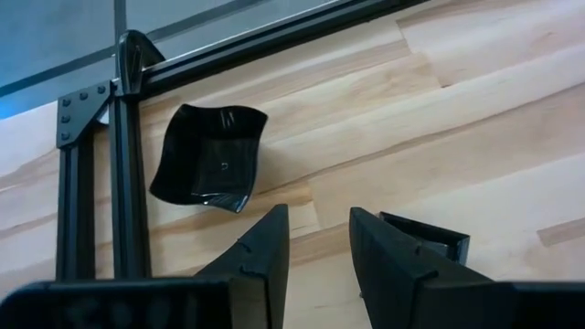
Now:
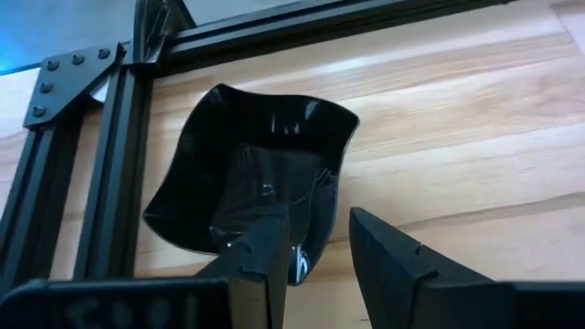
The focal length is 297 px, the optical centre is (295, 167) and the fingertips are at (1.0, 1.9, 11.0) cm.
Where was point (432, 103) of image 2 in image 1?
[323, 97]
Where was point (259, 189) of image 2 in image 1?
[219, 167]
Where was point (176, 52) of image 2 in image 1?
[152, 82]
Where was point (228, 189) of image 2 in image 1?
[200, 170]
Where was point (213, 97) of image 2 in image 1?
[180, 114]
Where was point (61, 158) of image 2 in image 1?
[86, 165]
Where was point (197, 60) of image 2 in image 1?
[168, 85]
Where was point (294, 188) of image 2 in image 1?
[241, 162]
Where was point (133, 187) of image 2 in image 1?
[138, 176]
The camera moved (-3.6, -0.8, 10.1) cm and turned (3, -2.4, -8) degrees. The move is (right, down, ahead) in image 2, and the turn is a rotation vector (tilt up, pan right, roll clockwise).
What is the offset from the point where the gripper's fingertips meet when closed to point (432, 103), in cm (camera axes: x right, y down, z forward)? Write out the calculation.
Same point in image 1: (323, 97)
Lens distortion: small
Without the rotation = (323, 97) rotated by (-3, 2.4, 8) degrees = (344, 118)
Parallax in x = 344 - 432 = -88 px
Pixels from centre = 344 - 295 = 49 px
Depth = (focal length · move right - pixels from centre · move ahead) / parallax = (297 · (-3.6) - 49 · 10.1) / (-88) = (-1069.2 - 494.9) / (-88) = -1564.1 / (-88) = 17.8 cm
Right of the camera = (x - centre x) · depth / focal length = (432 - 295) · 17.8 / 297 = 8.2 cm
Down from the camera = (y - centre y) · depth / focal length = (103 - 167) · 17.8 / 297 = -3.8 cm
From the fingertips = (right, down, depth) - fingertips = (8.2, -3.8, 17.8) - (1.0, 1.9, 11.0) = (7.2, -5.7, 6.8) cm
Would the fingertips close on that exact spot? no
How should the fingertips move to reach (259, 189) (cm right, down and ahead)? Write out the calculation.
Same point in image 1: (219, 167)
Lens distortion: small
Without the rotation = (219, 167) rotated by (-3, 2.4, 8) degrees = (232, 173)
Parallax in x = 232 - 259 = -27 px
Pixels from centre = 232 - 295 = -63 px
Depth = (focal length · move right - pixels from centre · move ahead) / parallax = (297 · (-3.6) - (-63) · 10.1) / (-27) = (-1069.2 - (-636.3)) / (-27) = -432.9 / (-27) = 16.0 cm
Right of the camera = (x - centre x) · depth / focal length = (259 - 295) · 16.0 / 297 = -1.9 cm
Down from the camera = (y - centre y) · depth / focal length = (189 - 167) · 16.0 / 297 = 1.2 cm
From the fingertips = (right, down, depth) - fingertips = (-1.9, 1.2, 16.0) - (1.0, 1.9, 11.0) = (-2.9, -0.7, 5.0) cm
Would the fingertips close on that exact spot? no
